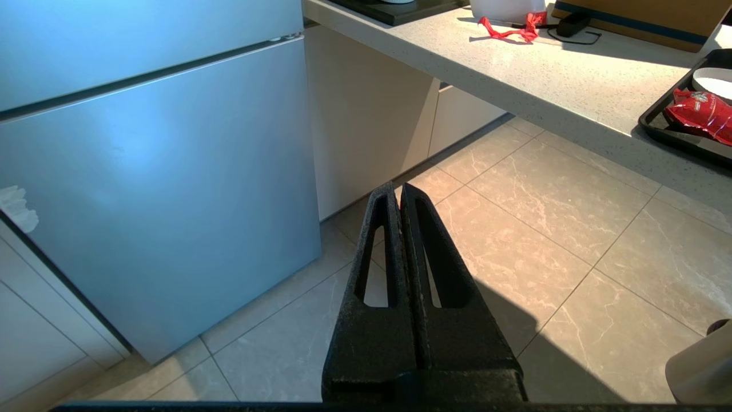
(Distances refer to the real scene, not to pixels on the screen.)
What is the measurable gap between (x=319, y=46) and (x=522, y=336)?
103.0cm

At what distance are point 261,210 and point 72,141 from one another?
0.447 metres

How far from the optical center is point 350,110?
3.670 feet

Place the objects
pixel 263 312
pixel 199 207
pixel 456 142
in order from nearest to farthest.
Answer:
pixel 199 207 < pixel 263 312 < pixel 456 142

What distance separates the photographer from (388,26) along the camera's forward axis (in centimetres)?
69.7

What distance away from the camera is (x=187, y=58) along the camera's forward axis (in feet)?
2.154

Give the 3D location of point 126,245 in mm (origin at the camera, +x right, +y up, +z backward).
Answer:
(-514, -85, -769)

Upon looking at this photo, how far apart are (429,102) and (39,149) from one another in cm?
113.5

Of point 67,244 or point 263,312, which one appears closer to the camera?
point 67,244

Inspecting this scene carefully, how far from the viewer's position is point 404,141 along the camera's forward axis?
140.1 centimetres

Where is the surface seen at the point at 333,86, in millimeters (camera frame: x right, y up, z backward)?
(-99, 335, -1027)

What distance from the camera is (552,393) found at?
1019 mm

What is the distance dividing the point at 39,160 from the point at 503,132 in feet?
5.941

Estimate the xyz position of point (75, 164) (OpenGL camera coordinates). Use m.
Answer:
(-0.507, 0.071, -0.626)

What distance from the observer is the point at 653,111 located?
0.480m

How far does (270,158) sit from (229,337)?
582 mm

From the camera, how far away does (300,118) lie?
0.909m

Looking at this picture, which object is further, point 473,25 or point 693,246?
point 693,246

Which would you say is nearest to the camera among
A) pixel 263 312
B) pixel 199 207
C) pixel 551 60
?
pixel 551 60

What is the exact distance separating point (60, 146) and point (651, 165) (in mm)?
872

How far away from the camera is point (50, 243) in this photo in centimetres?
66.5

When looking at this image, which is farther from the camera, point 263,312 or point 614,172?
point 614,172

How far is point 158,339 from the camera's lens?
97.7 centimetres
